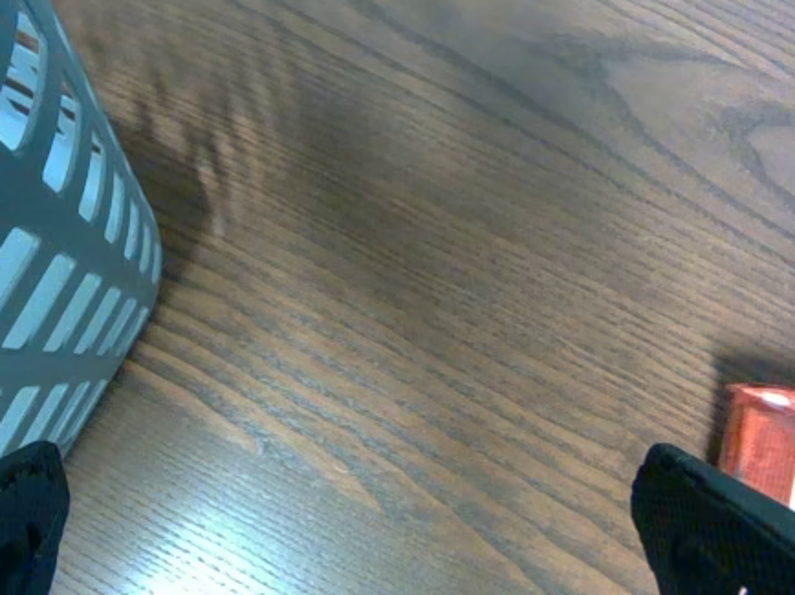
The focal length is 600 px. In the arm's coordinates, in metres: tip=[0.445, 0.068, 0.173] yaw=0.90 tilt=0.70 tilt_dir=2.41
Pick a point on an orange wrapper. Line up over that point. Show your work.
Orange wrapper: pixel (794, 432)
Where the gripper would land: (321, 438)
Offset right in the picture ~ 0.198 m
Offset up in the picture ~ 0.004 m
Picture right, in the arm's axes = (cos(yaw), sin(yaw)) = (cos(0.90), sin(0.90)) = (0.622, 0.783)
Picture up, in the arm's axes = (-sin(yaw), cos(yaw)) = (-0.783, 0.622)
Move = offset right * picture right + offset up * picture up = 0.198 * (0.622, 0.783) + 0.004 * (-0.783, 0.622) = (0.120, 0.158) m
Goal = tip + move = (0.445, 0.068) + (0.120, 0.158) = (0.565, 0.226) m
Length of the move = sqrt(0.120**2 + 0.158**2) = 0.198 m
Already lined up (within 0.02 m)? 0.198 >= 0.02, so no
